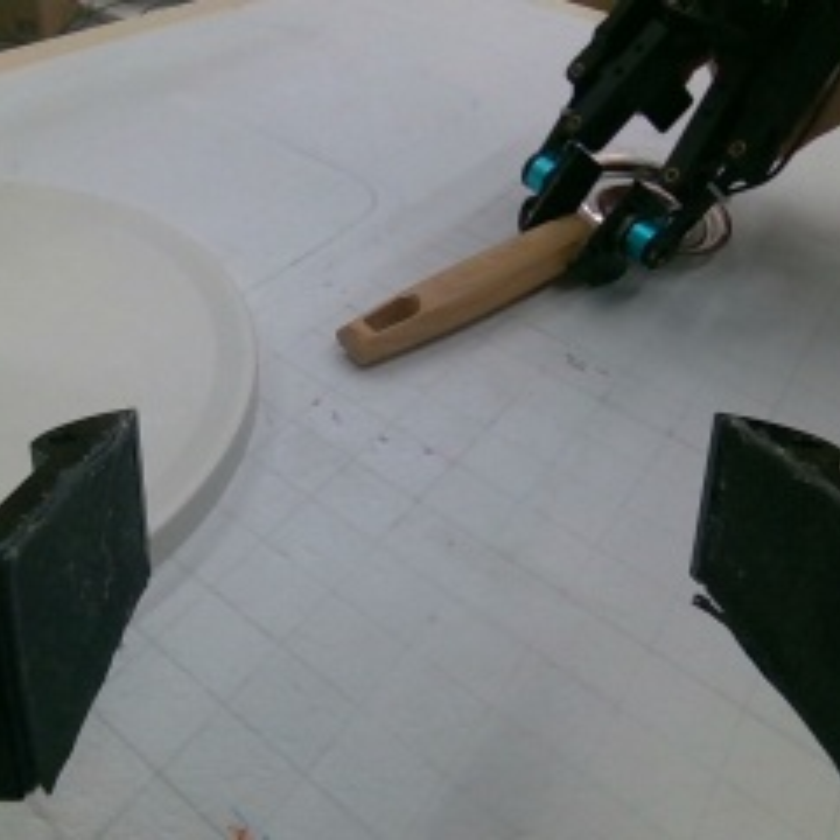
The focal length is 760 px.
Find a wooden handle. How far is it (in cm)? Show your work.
Position in the image: (484, 285)
Endpoints: (455, 264), (481, 318)
Apparent size = sqrt((481 - 455)^2 + (318 - 264)^2) = 60 px
Real size ≈ 2.1 cm
Depth = focal length * real size / apparent size = 760 * 2.1 / 60 = 26.6 cm
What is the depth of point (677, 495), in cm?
22.7
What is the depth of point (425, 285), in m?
0.265
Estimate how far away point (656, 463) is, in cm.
23.5
